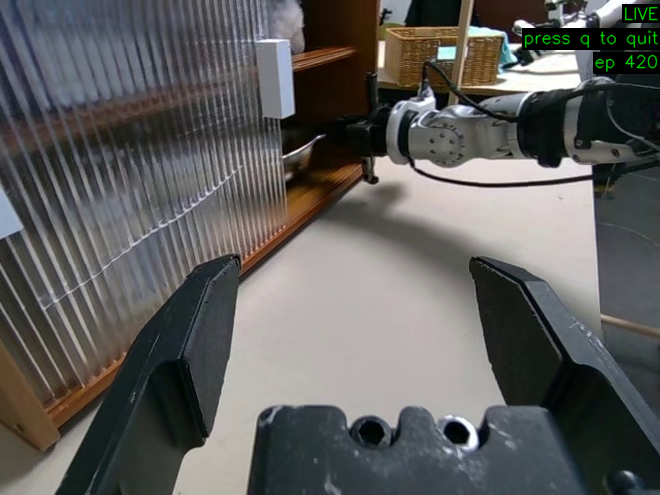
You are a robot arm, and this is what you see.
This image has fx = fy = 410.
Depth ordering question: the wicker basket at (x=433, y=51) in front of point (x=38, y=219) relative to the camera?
no
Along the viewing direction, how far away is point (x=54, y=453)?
0.22 metres
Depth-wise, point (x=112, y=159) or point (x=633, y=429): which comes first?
point (x=633, y=429)
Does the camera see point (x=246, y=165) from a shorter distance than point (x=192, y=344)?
no
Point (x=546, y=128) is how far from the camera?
0.33 metres
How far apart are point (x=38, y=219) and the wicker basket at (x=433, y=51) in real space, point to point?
1.11 metres
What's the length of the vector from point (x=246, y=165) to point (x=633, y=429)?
0.32 metres
